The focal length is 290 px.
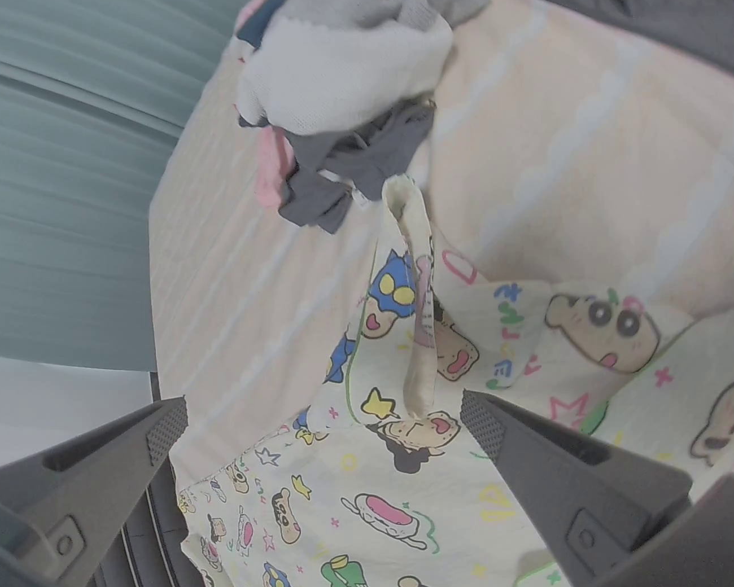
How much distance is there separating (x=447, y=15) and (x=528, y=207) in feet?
0.538

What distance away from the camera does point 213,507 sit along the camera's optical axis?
0.311m

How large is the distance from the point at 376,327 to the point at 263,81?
0.638 feet

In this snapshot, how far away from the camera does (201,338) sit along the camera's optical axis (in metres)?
0.382

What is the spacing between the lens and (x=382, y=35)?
0.143 m

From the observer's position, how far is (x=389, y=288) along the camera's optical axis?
6.86 inches

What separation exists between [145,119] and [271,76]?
3.591 ft

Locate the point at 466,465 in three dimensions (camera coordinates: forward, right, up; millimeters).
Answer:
(142, 54, -89)

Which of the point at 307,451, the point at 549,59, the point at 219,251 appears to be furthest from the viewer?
the point at 219,251

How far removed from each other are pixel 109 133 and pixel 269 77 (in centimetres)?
116.1

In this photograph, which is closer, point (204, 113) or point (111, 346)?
point (204, 113)

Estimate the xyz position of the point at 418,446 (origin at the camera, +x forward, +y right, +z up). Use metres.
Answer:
(0.160, 0.031, -0.087)

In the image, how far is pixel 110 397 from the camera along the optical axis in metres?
1.377

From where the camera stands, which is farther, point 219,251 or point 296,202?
point 219,251

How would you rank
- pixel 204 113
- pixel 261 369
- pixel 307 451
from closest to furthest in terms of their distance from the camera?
pixel 307 451, pixel 261 369, pixel 204 113

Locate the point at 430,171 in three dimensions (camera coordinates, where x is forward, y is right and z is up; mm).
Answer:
(188, 45, 81)

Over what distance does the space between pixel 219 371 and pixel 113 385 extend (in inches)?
73.65

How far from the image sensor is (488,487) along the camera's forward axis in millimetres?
134

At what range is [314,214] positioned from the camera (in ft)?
0.778

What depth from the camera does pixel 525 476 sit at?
2.72 inches

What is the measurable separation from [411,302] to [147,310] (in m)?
1.824

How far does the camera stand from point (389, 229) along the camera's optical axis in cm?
17.5

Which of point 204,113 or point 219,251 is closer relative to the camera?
point 219,251
